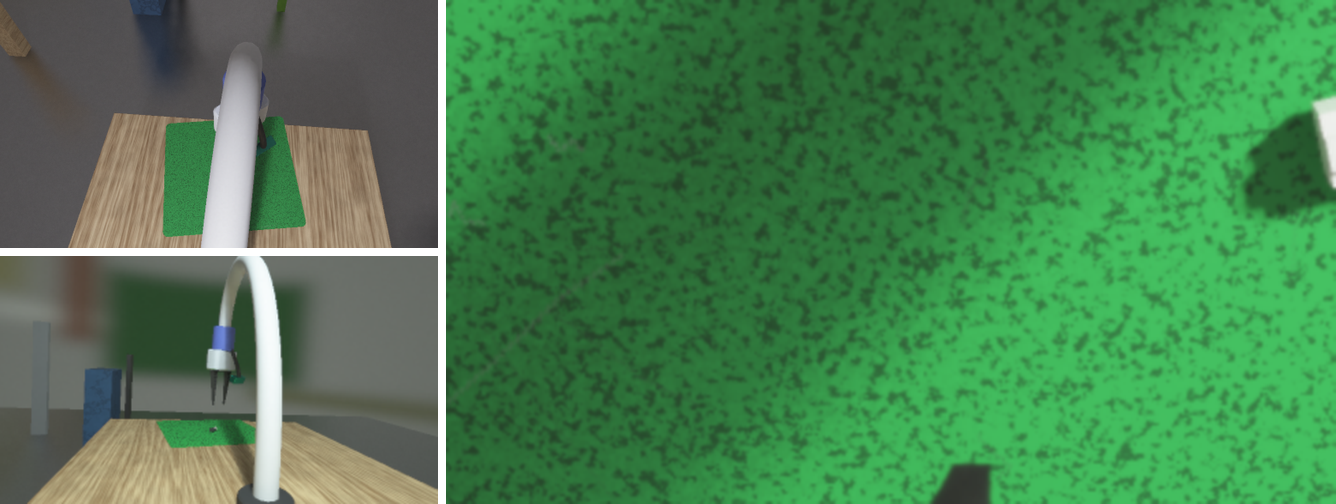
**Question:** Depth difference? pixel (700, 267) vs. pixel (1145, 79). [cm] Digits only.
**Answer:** 2.7

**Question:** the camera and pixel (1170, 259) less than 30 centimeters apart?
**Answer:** yes

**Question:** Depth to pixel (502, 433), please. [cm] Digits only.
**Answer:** 21.0

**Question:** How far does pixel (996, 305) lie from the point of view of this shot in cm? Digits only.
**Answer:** 18.1

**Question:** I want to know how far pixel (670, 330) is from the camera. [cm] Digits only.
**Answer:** 19.5

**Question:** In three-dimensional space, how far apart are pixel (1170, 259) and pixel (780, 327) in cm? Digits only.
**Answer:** 6.6

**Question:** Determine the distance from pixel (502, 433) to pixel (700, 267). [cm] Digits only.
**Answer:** 5.0

